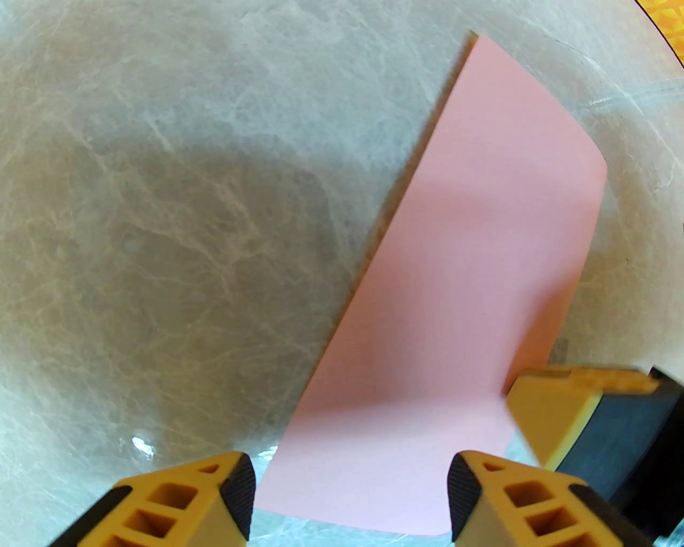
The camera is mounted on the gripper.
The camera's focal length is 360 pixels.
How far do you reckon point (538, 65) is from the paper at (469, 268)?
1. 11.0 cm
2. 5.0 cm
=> 1
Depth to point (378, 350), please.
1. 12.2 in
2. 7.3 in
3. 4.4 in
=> 3
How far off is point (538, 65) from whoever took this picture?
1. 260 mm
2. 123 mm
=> 2
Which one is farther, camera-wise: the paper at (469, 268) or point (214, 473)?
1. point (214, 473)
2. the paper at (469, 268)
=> 2
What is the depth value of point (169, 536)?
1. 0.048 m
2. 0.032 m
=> 1
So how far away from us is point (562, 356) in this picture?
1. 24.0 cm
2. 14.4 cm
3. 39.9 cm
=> 2
